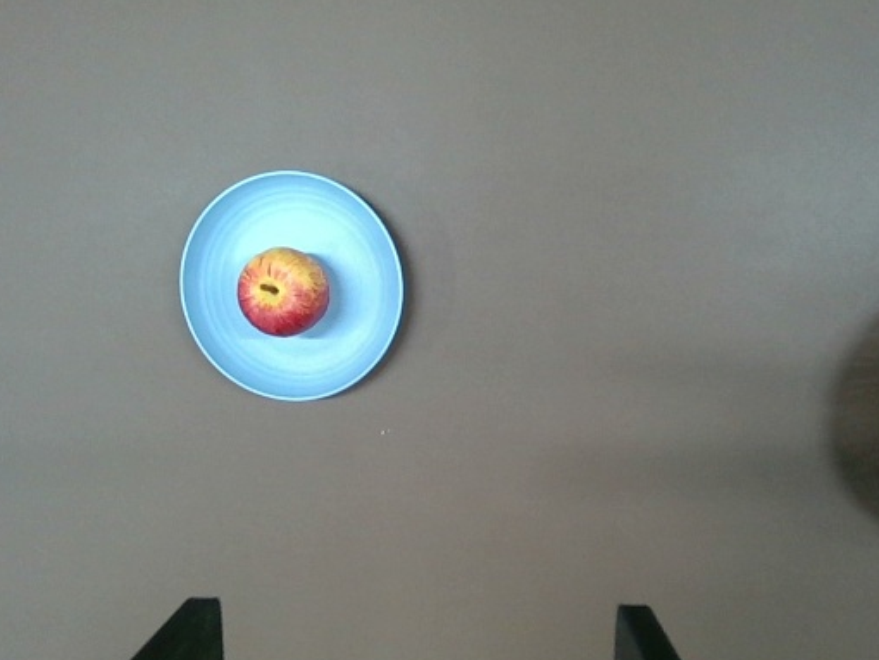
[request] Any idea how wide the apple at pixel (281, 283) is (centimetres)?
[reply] My estimate is 7.3cm.
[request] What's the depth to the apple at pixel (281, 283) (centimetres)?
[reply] I'd estimate 54.1cm.
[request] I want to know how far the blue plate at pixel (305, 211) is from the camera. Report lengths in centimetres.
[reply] About 58.5cm.
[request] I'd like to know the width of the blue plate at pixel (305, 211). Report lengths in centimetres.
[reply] It's about 19.7cm across.
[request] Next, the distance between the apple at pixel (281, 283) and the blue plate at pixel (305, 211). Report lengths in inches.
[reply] About 3.3in, straight-line.
